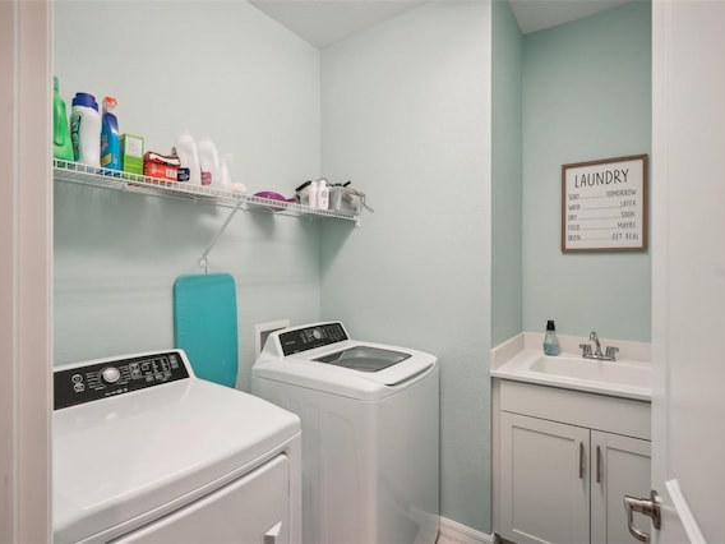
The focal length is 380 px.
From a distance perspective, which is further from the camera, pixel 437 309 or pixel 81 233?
pixel 437 309

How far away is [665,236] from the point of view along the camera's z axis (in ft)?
2.48

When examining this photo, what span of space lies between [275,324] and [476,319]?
3.68ft

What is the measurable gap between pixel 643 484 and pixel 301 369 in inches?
59.5

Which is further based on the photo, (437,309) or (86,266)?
(437,309)

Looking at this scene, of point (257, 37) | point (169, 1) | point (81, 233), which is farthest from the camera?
point (257, 37)

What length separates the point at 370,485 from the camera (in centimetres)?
148

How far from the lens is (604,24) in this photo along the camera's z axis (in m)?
2.23

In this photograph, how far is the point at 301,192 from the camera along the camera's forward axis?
2.20 metres

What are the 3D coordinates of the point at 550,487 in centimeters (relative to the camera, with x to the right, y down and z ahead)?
(88, 101, 180)

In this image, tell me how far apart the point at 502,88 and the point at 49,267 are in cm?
225

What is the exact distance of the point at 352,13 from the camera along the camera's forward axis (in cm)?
219

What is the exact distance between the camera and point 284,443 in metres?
1.12

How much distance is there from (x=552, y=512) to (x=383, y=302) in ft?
4.29

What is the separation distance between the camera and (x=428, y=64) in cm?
212

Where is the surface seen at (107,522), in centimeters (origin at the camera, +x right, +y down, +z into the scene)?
(-50, 50, 74)

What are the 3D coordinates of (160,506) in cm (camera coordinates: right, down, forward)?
(-44, 51, 81)

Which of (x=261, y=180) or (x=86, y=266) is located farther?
(x=261, y=180)

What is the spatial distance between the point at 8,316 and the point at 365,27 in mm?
2526

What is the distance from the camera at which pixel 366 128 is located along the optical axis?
2.35 metres

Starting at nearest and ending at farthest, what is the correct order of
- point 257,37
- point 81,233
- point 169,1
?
point 81,233 → point 169,1 → point 257,37

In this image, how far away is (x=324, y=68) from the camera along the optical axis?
254 cm

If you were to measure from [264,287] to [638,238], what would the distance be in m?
2.12
